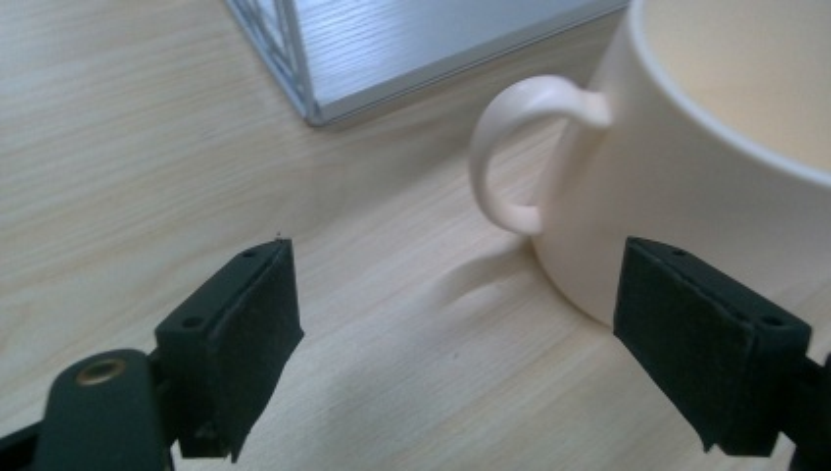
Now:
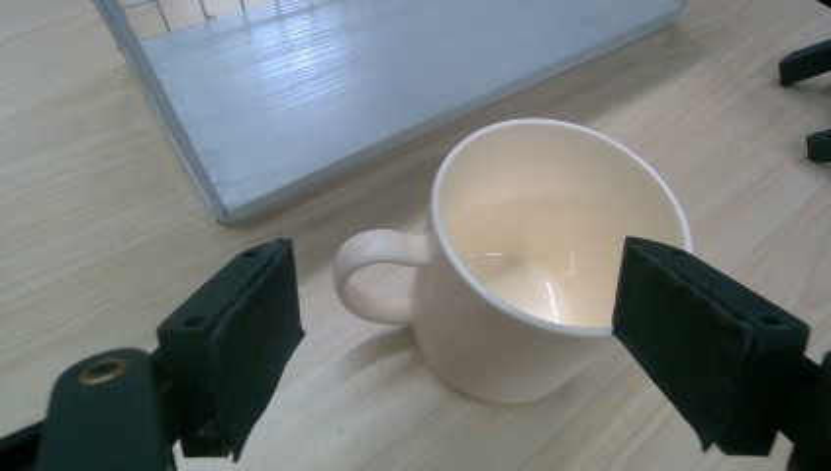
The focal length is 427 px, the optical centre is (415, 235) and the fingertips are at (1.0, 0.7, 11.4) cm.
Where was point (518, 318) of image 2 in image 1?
[771, 164]
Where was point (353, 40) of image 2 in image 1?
out of view
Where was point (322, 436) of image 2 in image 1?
[435, 358]
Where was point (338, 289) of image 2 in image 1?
[473, 175]
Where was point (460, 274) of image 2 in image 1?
[683, 110]
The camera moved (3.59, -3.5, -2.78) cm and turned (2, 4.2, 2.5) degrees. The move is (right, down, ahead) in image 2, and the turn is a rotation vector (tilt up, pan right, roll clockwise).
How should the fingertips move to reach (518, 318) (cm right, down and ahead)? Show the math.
Match in image 1: (771, 164)
Lens distortion: small
Without the rotation = (771, 164) rotated by (-2, -4.2, -2.5) degrees = (716, 169)
Shift in x = 716 − 518 = 198 px
Pixels from centre = 716 − 415 = 301 px
Depth = (focal length × move right − pixels from centre × move ahead) / shift = (427 × 3.59 − 301 × (-2.78)) / 198 = (1532.93 − (-836.78)) / 198 = 2369.71 / 198 = 12.0 cm
Right of the camera = (x − centre x) × depth / focal length = (518 − 415) × 12.0 / 427 = 2.9 cm
Down from the camera = (y − centre y) × depth / focal length = (318 − 235) × 12.0 / 427 = 2.3 cm
From the fingertips = (right, down, depth) − fingertips = (2.9, 2.3, 12.0) − (1.0, 0.7, 11.4) = (1.9, 1.6, 0.6) cm
Between the fingers? maybe
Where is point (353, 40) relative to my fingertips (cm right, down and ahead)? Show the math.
Match in image 1: out of view, so can't triangulate
Depth by eye ≈ 28.8 cm
Right of the camera = (x − centre x) × depth / focal length = (353 − 415) × 28.8 / 427 = -4.2 cm
Down from the camera = (y − centre y) × depth / focal length = (40 − 235) × 28.8 / 427 = -13.2 cm
From the fingertips = (right, down, depth) − fingertips = (-4.2, -13.2, 28.8) − (1.0, 0.7, 11.4) = (-5.2, -13.9, 17.4) cm
Between the fingers? no
